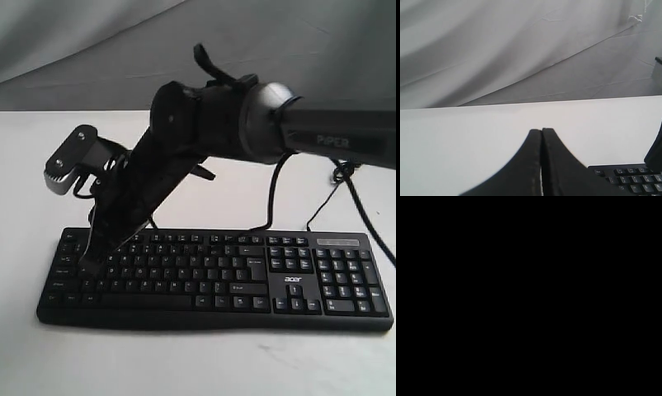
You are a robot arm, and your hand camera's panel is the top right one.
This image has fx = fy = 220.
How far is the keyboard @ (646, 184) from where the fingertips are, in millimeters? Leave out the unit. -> 188
